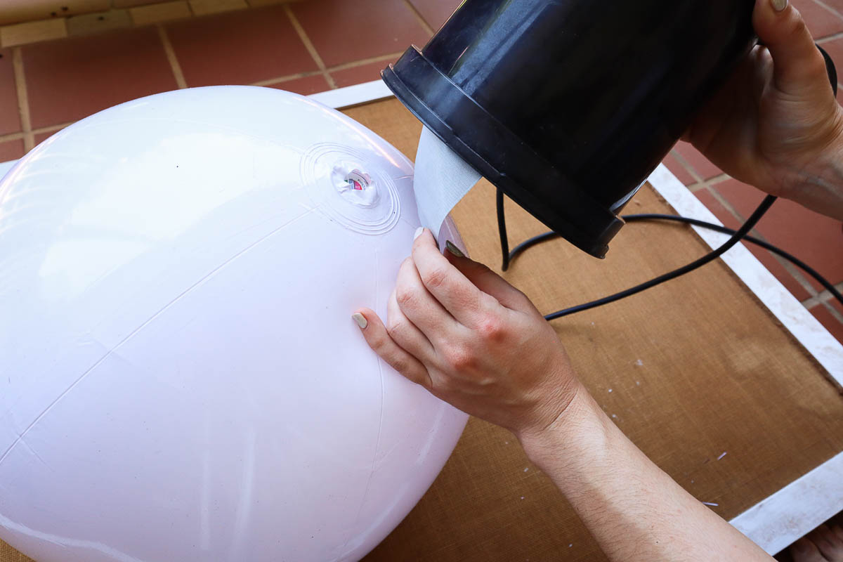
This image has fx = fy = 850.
Prompt: How wide is the white tape strip, so I know how far to open the claw? Answer in metres. Roughly is fine.
Response: 0.05 meters.

Prompt: Which is farther out, the white tape strip or the terracotta floor tile @ column 93, row 73?
Response: The terracotta floor tile.

Prompt: dist the white tape strip @ column 439, row 180 to the terracotta floor tile @ column 93, row 73? Answer in metres. Roughly is fine.
Response: 0.90 meters.

